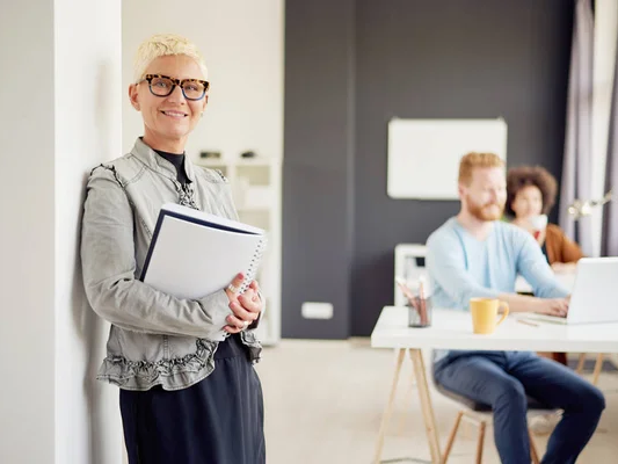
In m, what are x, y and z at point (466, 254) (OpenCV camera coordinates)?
(0.62, 0.09, 3.20)

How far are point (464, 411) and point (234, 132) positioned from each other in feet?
13.9

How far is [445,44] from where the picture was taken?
6.87 meters

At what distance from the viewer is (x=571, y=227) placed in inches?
242

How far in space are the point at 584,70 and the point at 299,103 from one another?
2218 millimetres

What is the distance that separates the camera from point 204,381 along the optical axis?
1.77m

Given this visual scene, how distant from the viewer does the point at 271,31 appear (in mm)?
6723

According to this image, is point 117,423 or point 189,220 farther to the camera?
point 117,423

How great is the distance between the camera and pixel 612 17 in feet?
20.4

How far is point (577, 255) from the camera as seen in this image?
537 centimetres

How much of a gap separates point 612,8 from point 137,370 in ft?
18.4

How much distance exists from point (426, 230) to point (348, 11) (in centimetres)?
191

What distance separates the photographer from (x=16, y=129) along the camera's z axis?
158 cm

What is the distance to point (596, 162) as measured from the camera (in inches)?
248

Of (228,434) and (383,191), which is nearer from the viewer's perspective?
(228,434)

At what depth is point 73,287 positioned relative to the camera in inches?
67.1

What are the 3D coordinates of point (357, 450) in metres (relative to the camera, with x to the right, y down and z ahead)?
(0.22, 1.01, 3.77)

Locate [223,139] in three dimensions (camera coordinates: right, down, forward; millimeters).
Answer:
(-713, -766, 6797)

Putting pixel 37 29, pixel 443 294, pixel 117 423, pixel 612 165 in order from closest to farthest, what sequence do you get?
pixel 37 29
pixel 117 423
pixel 443 294
pixel 612 165

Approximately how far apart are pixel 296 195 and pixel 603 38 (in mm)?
2668

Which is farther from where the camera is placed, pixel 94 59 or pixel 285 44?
pixel 285 44

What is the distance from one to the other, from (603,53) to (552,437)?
4200mm

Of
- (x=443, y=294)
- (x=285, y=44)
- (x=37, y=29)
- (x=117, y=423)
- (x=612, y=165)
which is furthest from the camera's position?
(x=285, y=44)
